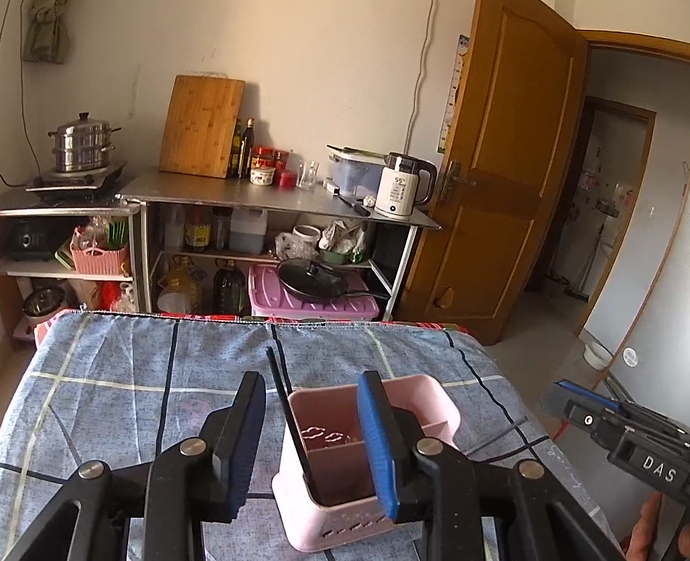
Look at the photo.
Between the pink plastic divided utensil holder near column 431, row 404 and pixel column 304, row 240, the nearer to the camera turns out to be the pink plastic divided utensil holder near column 431, row 404.
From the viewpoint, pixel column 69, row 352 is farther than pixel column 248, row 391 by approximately 26.9 centimetres.
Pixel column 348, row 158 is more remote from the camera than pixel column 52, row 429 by 108.5 centimetres.
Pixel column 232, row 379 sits 43.7 centimetres from the camera.
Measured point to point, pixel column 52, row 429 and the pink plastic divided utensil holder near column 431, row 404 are 43.0 centimetres apart.
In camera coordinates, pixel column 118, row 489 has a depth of 5.9 centimetres.
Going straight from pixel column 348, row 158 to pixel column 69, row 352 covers 121.7 centimetres.
